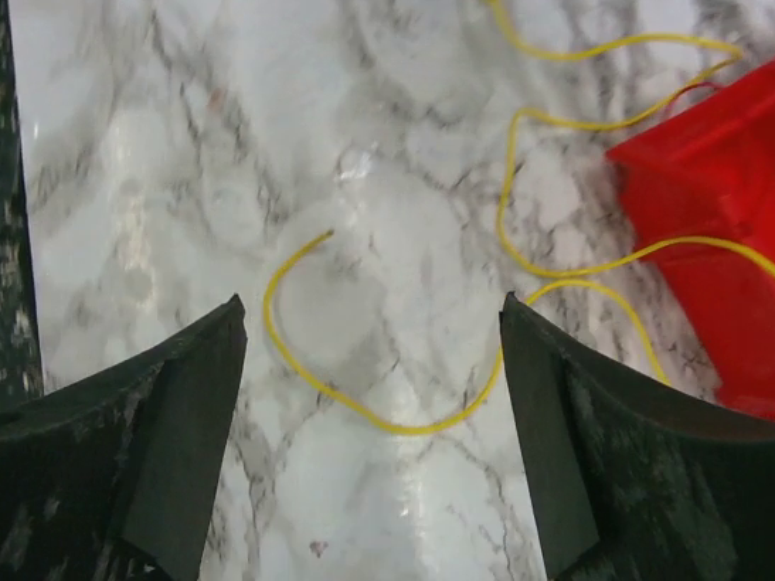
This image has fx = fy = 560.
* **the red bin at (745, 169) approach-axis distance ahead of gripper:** 16 centimeters
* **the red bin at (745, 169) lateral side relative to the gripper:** right
